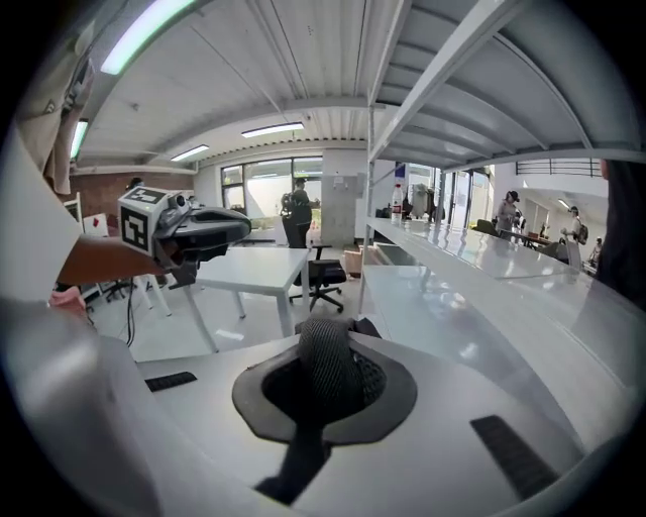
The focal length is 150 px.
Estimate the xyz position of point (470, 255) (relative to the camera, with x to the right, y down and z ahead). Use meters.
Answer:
(0.257, -0.005, 0.217)

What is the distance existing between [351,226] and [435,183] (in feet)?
9.915

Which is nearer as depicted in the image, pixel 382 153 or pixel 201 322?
pixel 382 153

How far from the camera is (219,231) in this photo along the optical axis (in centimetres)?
18.1

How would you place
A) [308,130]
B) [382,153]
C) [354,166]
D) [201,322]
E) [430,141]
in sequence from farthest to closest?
[354,166]
[308,130]
[201,322]
[382,153]
[430,141]

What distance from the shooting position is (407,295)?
0.758 m

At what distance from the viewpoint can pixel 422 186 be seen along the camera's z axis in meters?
3.598

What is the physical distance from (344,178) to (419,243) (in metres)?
3.724

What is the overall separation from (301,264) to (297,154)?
4.229 m

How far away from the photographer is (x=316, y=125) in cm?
267.6

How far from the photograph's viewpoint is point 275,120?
2.356 m

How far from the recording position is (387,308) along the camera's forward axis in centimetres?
67.1

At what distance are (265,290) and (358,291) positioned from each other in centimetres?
150.4

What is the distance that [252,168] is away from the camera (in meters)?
4.108

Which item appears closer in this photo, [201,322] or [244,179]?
[201,322]

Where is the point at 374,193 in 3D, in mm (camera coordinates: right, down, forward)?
(1222, -1740, 3787)

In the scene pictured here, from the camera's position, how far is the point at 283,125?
6.654ft

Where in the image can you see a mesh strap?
(325, 373)
